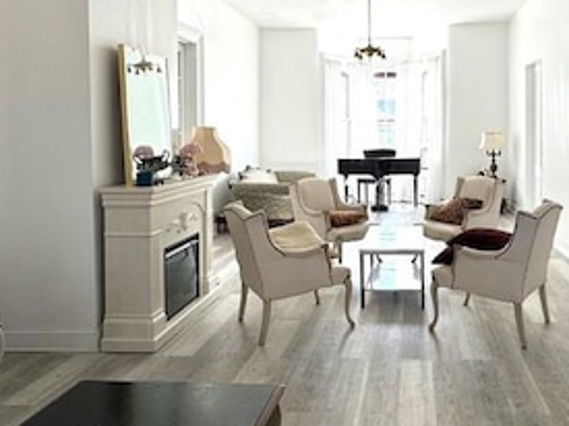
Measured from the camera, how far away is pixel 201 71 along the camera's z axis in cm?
783

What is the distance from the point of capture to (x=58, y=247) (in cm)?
418

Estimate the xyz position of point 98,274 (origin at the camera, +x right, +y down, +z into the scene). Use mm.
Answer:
(-1105, 347, 4205)

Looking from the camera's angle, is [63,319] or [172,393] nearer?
[172,393]

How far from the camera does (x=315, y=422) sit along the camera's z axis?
3.01 m

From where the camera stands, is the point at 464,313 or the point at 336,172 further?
the point at 336,172

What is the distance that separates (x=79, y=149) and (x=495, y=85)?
7.46 m

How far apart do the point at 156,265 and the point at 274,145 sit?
6.83 meters

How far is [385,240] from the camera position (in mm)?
5230

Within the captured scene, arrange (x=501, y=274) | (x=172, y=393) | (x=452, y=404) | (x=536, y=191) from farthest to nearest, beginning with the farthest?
(x=536, y=191), (x=501, y=274), (x=452, y=404), (x=172, y=393)

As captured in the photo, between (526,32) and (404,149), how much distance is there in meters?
3.81

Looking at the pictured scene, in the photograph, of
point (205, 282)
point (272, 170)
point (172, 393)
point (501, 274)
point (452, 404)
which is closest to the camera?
point (172, 393)

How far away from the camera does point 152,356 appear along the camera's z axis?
4.13 meters

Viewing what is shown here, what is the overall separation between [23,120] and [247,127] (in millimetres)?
6042

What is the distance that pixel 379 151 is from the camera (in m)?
10.5

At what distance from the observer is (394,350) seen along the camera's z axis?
389cm

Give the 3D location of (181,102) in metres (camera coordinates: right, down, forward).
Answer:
(-1.17, -1.32, 7.65)

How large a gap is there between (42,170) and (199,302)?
1.52 metres

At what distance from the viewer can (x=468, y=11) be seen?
8.60 meters

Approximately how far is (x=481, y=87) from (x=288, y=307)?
246 inches

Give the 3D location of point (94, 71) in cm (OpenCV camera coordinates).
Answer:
(-114, -89, 406)

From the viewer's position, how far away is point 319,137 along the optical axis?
35.5 ft

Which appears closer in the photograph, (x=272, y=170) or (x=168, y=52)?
(x=168, y=52)
